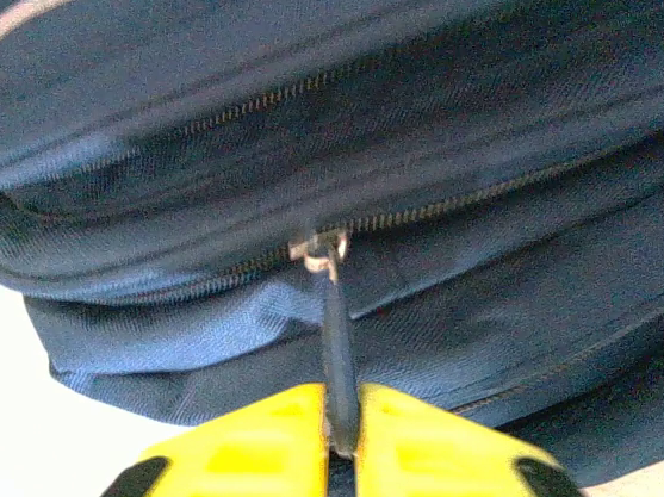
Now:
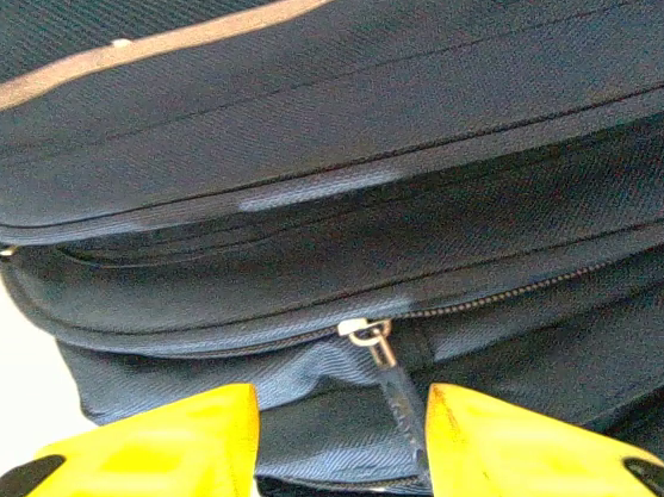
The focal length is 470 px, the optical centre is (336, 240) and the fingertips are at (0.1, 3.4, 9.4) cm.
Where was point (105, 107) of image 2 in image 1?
[54, 46]
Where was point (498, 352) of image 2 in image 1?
[486, 271]
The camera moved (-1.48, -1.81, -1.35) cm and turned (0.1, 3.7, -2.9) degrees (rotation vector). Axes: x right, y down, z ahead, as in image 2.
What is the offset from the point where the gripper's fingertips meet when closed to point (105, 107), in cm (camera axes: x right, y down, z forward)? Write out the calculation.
Match in image 1: (54, 46)
Lens distortion: small
Without the rotation = (54, 46) rotated by (-0.1, -3.7, 2.9) degrees = (22, 24)
Shift in x = 22 - 105 = -83 px
Pixels from centre = 22 - 336 = -314 px
Depth = (focal length × move right - pixels from centre × move ahead) / shift = (470 × (-1.48) - (-314) × (-1.35)) / (-83) = (-695.6 - 423.9) / (-83) = -1119.5 / (-83) = 13.5 cm
Right of the camera = (x - centre x) × depth / focal length = (105 - 336) × 13.5 / 470 = -6.6 cm
Down from the camera = (y - centre y) × depth / focal length = (107 - 240) × 13.5 / 470 = -3.8 cm
Offset = (right, down, depth) - fingertips = (-6.6, -3.8, 13.5) - (0.1, 3.4, 9.4) = (-6.7, -7.2, 4.1) cm
If I closed now, would that point be between the fingertips? no
